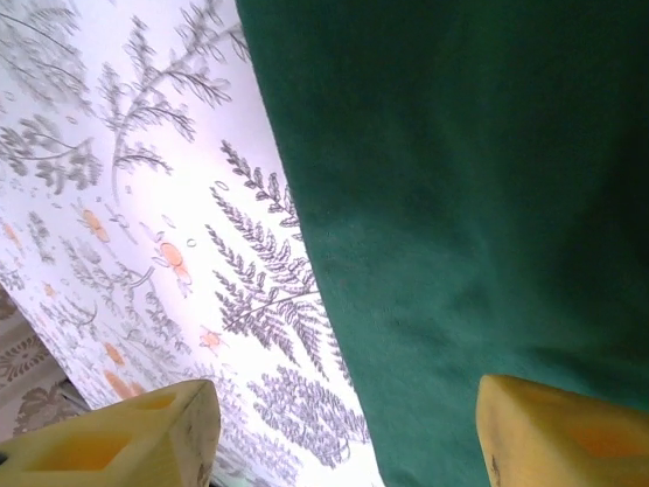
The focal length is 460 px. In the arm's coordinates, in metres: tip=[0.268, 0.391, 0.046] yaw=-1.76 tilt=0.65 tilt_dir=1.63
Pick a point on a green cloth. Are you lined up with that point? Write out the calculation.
Green cloth: at (488, 111)
Where the gripper would land if it went straight down: (413, 317)
Offset right in the image: about 0.010 m
Offset up in the image: about 0.054 m
Image right, in the arm's axes = (cos(yaw), sin(yaw)) = (cos(-1.76), sin(-1.76)) = (-0.188, -0.982)
Image up, in the arm's axes = (-sin(yaw), cos(yaw)) = (0.982, -0.188)
Move = offset right * image right + offset up * image up = 0.010 * (-0.188, -0.982) + 0.054 * (0.982, -0.188) = (0.051, -0.020) m
Target = tip + move = (0.268, 0.391) + (0.051, -0.020) = (0.319, 0.371) m
Distance to move = sqrt(0.051^2 + (-0.020)^2) = 0.055 m
Lined up (within 0.02 m)? 0.055 >= 0.02, so no
